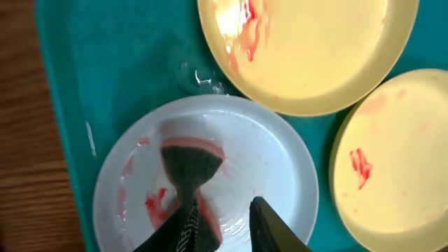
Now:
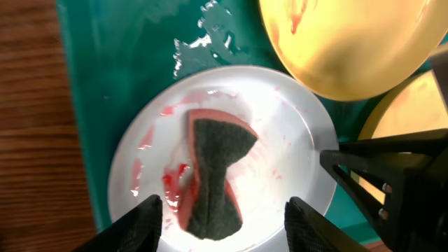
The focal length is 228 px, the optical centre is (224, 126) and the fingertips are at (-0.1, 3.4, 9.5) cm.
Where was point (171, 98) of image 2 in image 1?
[145, 129]
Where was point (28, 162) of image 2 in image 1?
[33, 193]
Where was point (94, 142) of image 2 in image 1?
[82, 174]
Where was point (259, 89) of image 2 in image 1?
[227, 114]
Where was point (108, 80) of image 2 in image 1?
[93, 120]
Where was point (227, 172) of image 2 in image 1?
[202, 194]
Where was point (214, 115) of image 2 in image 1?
[183, 142]
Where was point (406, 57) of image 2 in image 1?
[371, 68]
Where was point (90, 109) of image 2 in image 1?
[77, 146]
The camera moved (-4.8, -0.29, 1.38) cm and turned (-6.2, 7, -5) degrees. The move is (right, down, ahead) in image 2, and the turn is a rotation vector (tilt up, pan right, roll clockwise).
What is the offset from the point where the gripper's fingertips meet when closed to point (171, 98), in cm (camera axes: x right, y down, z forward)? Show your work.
In image 1: (145, 129)
Lens distortion: small
Without the rotation = (145, 129) rotated by (6.2, -7, 5) degrees = (113, 95)
Shift in x = 113 - 171 = -58 px
Pixels from centre = 113 - 224 = -111 px
Depth = (focal length · move right - pixels from centre · move ahead) / shift = (228 · (-4.8) - (-111) · 1.38) / (-58) = (-1094.4 - (-153.18)) / (-58) = -941.22 / (-58) = 16.2 cm
Right of the camera = (x - centre x) · depth / focal length = (171 - 224) · 16.2 / 228 = -3.8 cm
Down from the camera = (y - centre y) · depth / focal length = (98 - 126) · 16.2 / 228 = -2.0 cm
Offset = (right, down, depth) - fingertips = (-3.8, -2.0, 16.2) - (-0.1, 3.4, 9.5) = (-3.7, -5.4, 6.7) cm
Between the fingers? no
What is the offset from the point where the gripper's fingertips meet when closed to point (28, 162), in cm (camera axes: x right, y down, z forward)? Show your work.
In image 1: (33, 193)
Lens distortion: small
Without the rotation = (33, 193) rotated by (6.2, -7, 5) degrees = (-19, 154)
Shift in x = -19 - 28 = -47 px
Pixels from centre = -19 - 224 = -243 px
Depth = (focal length · move right - pixels from centre · move ahead) / shift = (228 · (-4.8) - (-243) · 1.38) / (-47) = (-1094.4 - (-335.34)) / (-47) = -759.06 / (-47) = 16.2 cm
Right of the camera ≈ -14.2 cm
Down from the camera ≈ 2.5 cm
Offset = (right, down, depth) - fingertips = (-14.2, 2.5, 16.2) - (-0.1, 3.4, 9.5) = (-14.1, -0.9, 6.7) cm
Between the fingers? no
